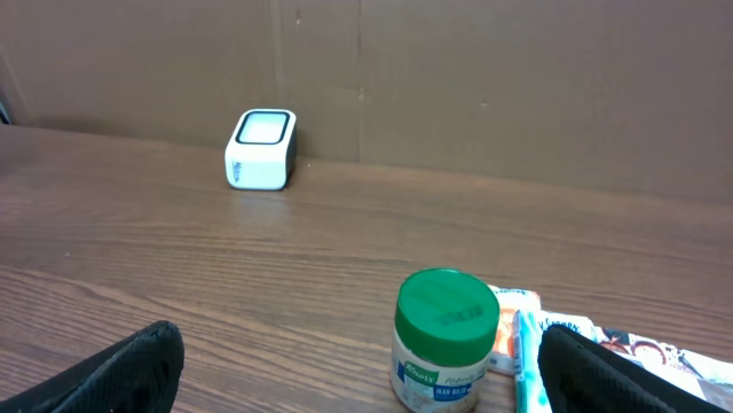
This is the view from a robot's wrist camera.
Teleop here, how wide is the green ribbed cap so I can set the jaws? No need to be exact. Answer: roughly 60 millimetres
depth from camera for the green ribbed cap
No need to be exact. Answer: roughly 227 millimetres
